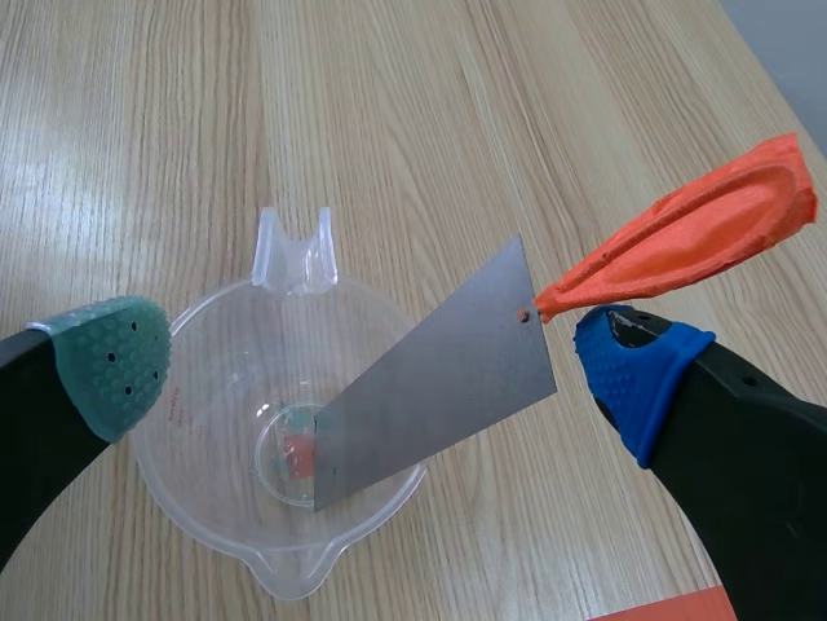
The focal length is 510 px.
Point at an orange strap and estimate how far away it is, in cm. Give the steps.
Pixel: (698, 233)
Endpoints: (654, 203), (697, 281)
Span in pixels = √((697 − 654)² + (281 − 203)²) = 89 px
True span ≈ 1.5 cm
Depth = focal length × true span / span in pixels = 510 × 1.5 / 89 = 8.6 cm
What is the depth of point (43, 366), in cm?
8.1
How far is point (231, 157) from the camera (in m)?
0.301
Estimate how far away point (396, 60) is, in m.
0.356
